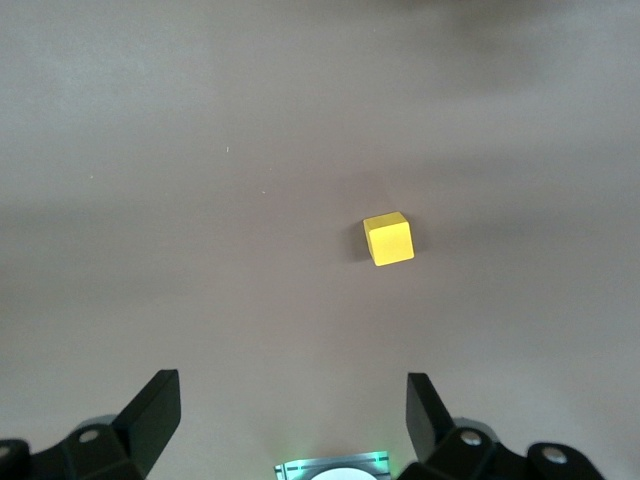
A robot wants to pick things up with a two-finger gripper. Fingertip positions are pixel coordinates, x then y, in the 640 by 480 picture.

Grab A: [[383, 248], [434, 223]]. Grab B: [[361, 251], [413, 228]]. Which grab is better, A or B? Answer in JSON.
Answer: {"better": "B", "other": "finger_hits_object"}

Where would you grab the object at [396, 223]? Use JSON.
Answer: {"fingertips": [[360, 242], [413, 230]]}

